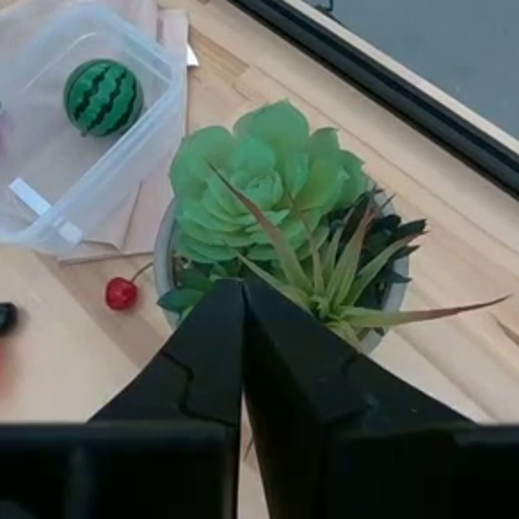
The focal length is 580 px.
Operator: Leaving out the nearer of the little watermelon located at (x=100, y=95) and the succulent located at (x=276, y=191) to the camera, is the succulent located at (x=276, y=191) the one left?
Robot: No.
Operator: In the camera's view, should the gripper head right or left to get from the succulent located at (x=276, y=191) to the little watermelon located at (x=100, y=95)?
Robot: Left.
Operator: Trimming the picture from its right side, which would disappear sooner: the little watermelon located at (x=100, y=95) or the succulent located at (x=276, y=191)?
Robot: The succulent.
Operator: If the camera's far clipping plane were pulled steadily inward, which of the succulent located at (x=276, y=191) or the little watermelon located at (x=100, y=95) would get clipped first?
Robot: The little watermelon.
